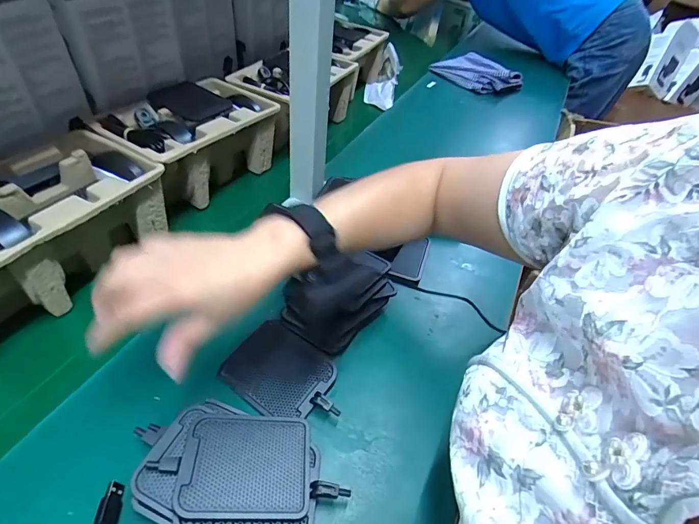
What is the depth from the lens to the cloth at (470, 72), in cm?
100.9
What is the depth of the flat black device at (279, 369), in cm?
39.2
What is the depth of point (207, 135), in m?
0.53
